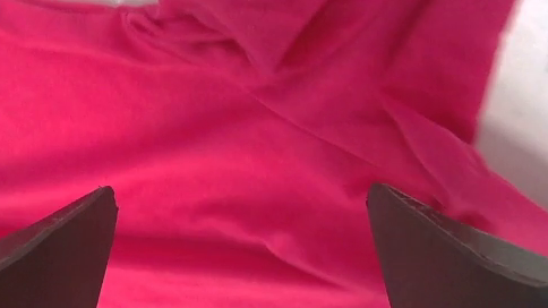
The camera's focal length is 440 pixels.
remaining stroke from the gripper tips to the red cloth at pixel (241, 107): 7 cm
